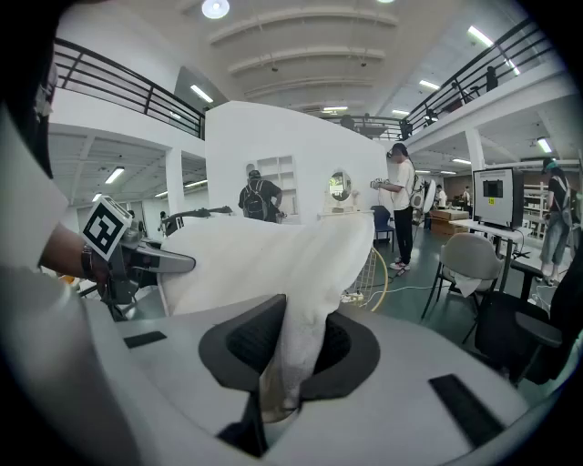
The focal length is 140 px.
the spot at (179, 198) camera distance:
85.7 inches
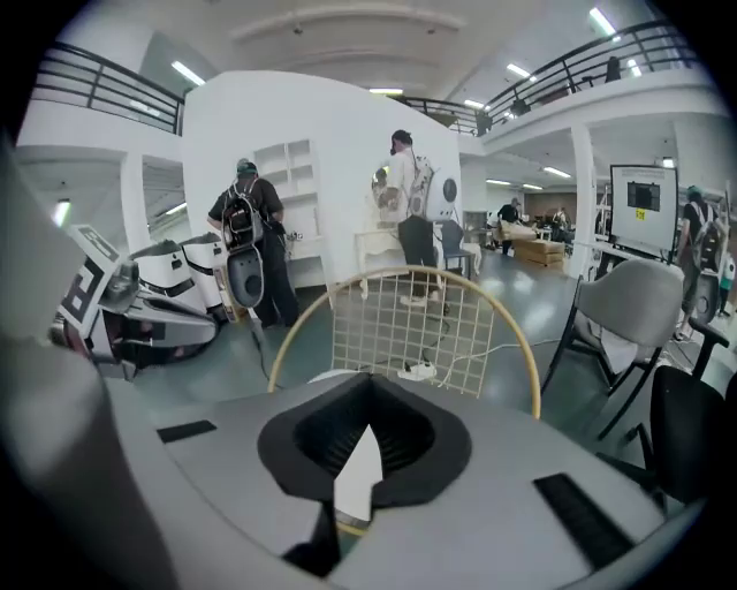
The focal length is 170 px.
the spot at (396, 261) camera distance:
91.7 inches
